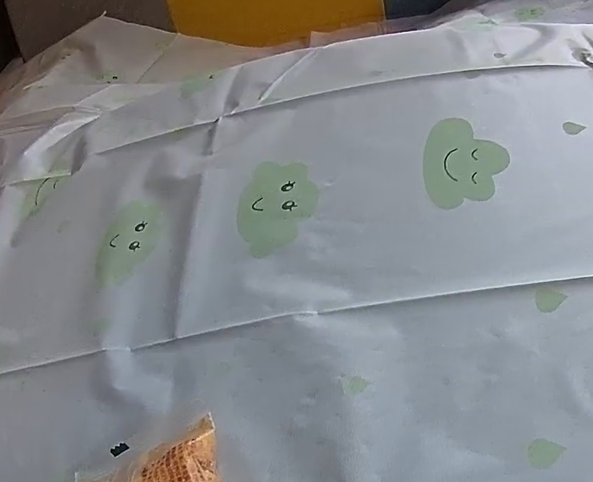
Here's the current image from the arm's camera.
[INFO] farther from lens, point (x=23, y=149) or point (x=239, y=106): Point (x=23, y=149).
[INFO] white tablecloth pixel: (x=510, y=307)
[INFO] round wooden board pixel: Can't see any round wooden board.
